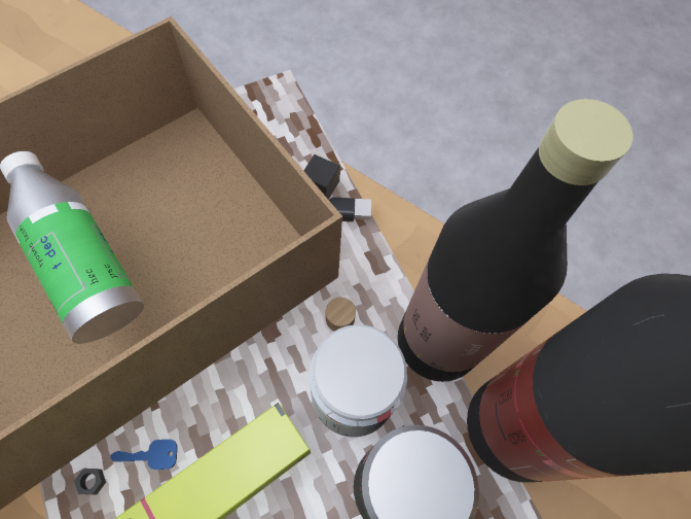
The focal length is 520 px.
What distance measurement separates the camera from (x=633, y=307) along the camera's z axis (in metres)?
0.24

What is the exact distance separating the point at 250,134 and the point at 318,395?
9.22 inches

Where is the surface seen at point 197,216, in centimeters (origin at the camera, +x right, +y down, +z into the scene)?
(-14.9, -4.3, 52.2)

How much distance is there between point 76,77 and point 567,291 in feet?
3.48

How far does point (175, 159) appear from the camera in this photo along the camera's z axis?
0.55m

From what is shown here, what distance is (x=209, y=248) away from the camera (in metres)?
0.51

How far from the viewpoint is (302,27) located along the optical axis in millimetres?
1493

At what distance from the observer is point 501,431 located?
371 mm

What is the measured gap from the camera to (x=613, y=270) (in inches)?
47.71

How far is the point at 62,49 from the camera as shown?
0.61 meters

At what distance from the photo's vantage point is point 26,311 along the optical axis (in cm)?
47.4

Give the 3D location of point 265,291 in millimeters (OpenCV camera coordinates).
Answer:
(-64, 26, 413)

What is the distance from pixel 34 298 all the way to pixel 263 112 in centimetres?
30.1

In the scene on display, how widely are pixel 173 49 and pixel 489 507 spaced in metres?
0.50

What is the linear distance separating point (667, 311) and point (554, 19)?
1.57 metres

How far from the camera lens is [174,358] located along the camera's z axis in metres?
0.40

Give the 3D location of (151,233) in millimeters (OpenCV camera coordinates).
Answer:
(-193, -26, 512)

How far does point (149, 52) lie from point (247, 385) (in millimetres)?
321
